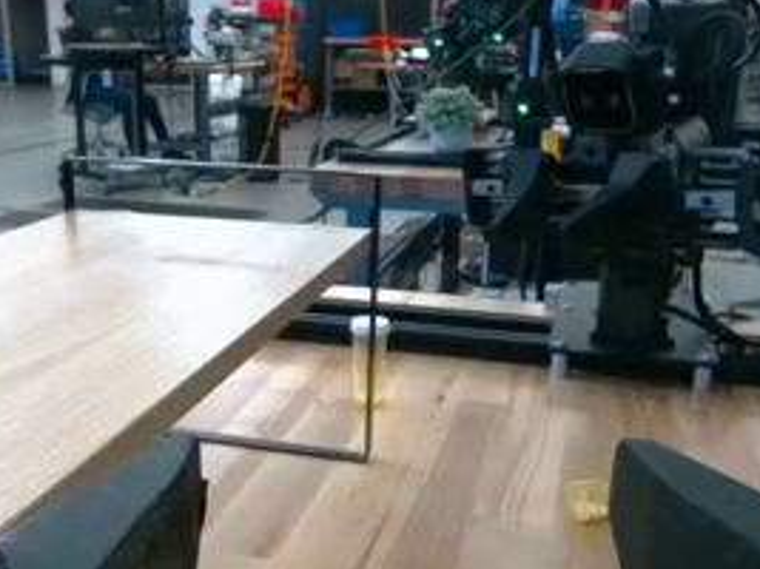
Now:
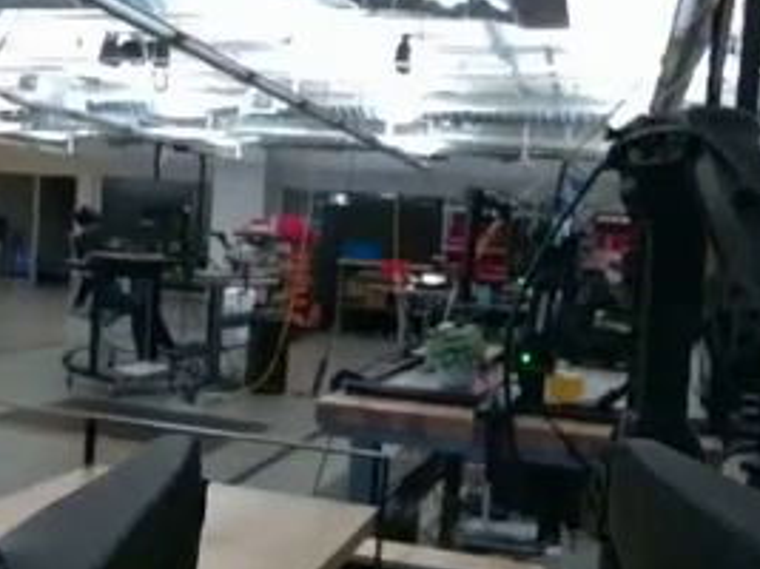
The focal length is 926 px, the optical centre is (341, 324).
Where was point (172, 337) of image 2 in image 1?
[162, 130]
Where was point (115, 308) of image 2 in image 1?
[99, 105]
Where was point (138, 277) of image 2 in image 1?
[119, 69]
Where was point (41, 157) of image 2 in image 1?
out of view
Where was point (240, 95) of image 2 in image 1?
out of view
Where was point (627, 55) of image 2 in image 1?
out of view
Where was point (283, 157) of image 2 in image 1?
out of view
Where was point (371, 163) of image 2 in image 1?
out of view
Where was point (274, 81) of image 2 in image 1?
out of view
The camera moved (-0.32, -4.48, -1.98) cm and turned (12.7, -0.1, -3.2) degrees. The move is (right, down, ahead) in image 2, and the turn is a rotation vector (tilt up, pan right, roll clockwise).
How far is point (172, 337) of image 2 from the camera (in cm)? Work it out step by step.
In image 1: (162, 130)
Lens distortion: small
Without the rotation = (162, 130) rotated by (-12.7, 0.1, 3.2) degrees = (173, 329)
Shift in y = 329 − 337 = -8 px, too small to triangulate
Depth ≈ 517.8 cm
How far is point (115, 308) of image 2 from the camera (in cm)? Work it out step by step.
In image 1: (99, 105)
Lens distortion: small
Without the rotation = (99, 105) rotated by (-12.7, 0.1, 3.2) degrees = (114, 302)
Shift in y = 302 − 308 = -6 px, too small to triangulate
Depth ≈ 502.8 cm
